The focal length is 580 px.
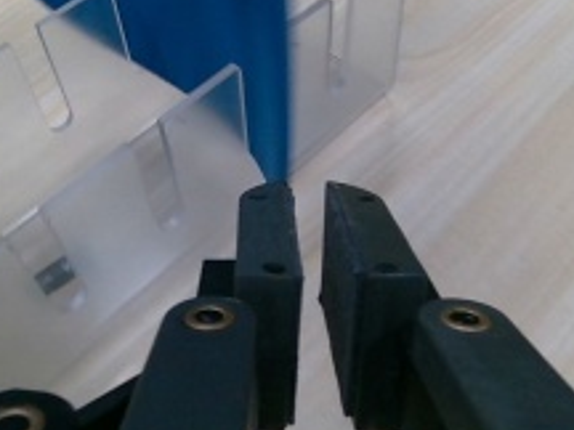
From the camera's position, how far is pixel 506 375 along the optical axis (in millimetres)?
65

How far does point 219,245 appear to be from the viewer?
0.688ft

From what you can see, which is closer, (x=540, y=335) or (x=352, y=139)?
(x=540, y=335)

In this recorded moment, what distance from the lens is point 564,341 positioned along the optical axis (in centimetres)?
18.3

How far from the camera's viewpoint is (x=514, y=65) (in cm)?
25.3

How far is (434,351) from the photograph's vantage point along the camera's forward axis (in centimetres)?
7.1

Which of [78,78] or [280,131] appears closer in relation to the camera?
[280,131]

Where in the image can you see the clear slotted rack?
[144,181]

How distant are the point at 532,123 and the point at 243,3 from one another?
13.2 centimetres

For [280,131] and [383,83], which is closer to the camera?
[280,131]

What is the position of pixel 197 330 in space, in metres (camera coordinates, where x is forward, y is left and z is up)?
(0.073, 0.011, -0.015)

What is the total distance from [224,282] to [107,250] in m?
0.082

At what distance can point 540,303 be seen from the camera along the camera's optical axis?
19.1cm

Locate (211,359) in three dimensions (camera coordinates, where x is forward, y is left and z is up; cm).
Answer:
(6.7, 0.9, -1.7)

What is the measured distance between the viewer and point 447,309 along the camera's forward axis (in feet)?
0.259

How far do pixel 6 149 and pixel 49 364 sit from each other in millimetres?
78

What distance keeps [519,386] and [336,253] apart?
0.131 ft

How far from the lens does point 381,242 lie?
0.091 meters
